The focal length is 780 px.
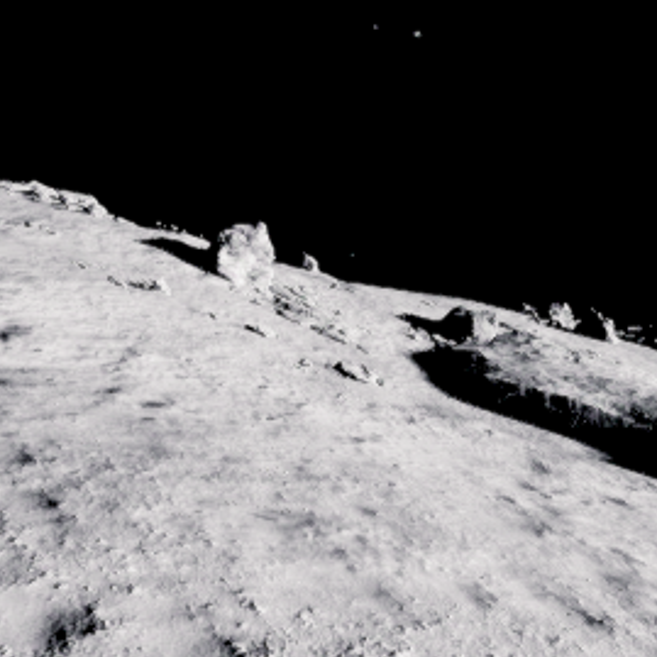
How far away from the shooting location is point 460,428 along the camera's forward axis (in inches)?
886

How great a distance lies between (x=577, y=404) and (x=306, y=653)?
24.9 metres

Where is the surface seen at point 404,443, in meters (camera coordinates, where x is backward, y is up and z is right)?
(-16.69, -2.24, 1.43)

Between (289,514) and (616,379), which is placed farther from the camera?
(616,379)

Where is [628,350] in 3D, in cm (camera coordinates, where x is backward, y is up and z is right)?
(-6942, -135, 2442)

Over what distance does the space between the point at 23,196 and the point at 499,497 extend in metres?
36.1

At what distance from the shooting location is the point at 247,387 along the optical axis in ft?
61.8

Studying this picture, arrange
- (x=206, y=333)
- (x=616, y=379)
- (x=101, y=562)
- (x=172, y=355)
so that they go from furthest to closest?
1. (x=616, y=379)
2. (x=206, y=333)
3. (x=172, y=355)
4. (x=101, y=562)

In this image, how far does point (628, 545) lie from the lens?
1231 centimetres

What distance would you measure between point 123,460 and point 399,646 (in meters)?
4.46

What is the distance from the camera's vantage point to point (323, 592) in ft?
23.0

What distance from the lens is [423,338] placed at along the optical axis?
41901mm

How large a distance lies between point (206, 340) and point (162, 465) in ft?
47.4

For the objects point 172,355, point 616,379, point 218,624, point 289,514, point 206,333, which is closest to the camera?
point 218,624

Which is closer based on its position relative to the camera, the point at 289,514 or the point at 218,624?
the point at 218,624

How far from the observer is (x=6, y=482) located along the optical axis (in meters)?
7.67

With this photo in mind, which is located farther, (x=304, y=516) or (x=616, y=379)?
(x=616, y=379)

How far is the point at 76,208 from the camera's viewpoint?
42.1 meters

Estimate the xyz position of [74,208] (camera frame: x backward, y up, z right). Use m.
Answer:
(-41.94, 6.70, -14.32)

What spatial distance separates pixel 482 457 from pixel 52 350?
9647 millimetres

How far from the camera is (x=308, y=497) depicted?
10.1 m

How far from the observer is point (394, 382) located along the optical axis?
2853 cm

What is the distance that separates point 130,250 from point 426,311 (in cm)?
2396
